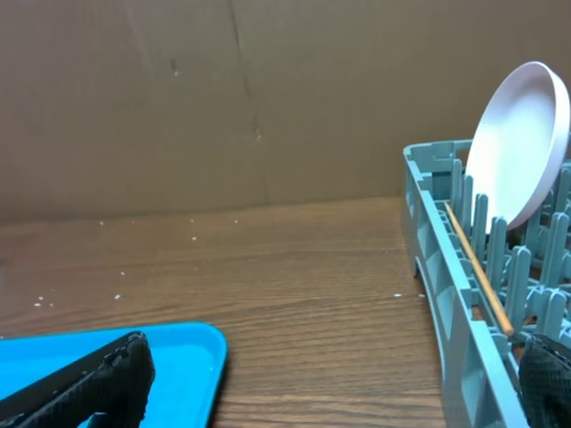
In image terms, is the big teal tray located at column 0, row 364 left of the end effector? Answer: yes
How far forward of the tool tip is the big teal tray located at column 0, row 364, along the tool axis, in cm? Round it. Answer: approx. 20 cm
